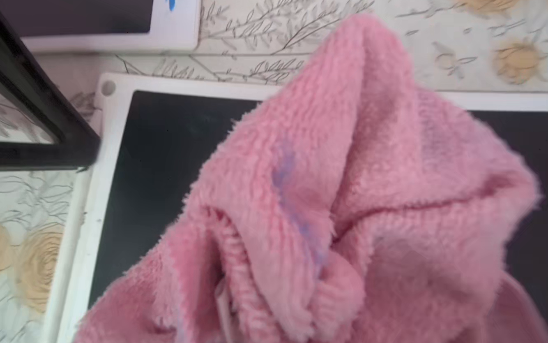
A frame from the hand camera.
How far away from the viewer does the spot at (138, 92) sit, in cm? 15.2 centimeters
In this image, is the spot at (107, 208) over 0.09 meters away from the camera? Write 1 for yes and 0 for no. 1
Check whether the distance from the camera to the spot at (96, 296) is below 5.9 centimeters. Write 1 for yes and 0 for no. 0
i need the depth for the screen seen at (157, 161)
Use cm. 14.2 centimeters
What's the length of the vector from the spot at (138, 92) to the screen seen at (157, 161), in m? 0.042 meters
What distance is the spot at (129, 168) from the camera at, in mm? 141 millimeters
